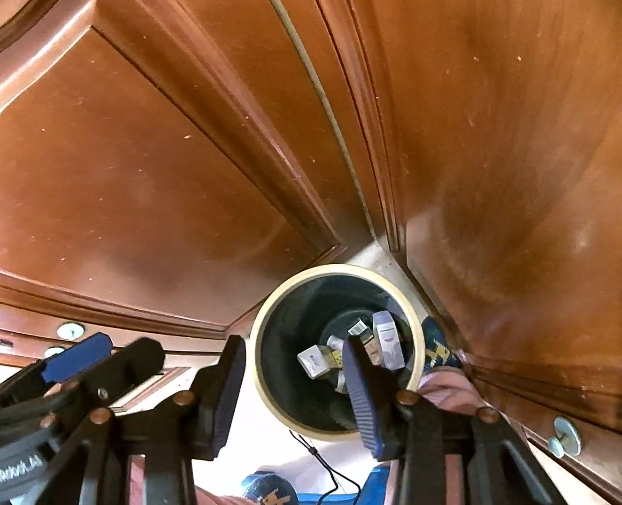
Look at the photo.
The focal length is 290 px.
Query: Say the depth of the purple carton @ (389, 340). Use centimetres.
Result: 48.7 cm
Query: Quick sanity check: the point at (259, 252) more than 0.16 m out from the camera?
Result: yes
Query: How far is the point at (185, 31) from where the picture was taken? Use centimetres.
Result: 12.0 cm
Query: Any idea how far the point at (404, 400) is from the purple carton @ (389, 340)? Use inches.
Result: 17.4 in
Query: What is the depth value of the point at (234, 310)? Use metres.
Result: 0.474 m
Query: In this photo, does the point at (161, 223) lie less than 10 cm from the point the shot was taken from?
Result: no
